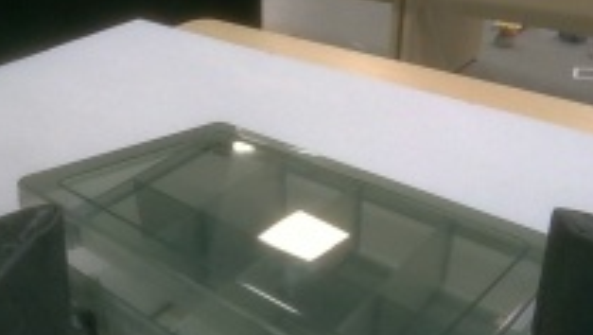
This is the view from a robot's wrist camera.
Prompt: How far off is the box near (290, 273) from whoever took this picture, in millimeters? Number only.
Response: 263

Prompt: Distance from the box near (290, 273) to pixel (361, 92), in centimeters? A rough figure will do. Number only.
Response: 27

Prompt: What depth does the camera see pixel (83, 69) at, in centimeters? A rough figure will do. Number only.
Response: 55

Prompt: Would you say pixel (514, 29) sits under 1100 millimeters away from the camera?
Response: No.

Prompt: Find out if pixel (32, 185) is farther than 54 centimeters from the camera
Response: No.

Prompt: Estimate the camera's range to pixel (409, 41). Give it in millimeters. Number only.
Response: 1887

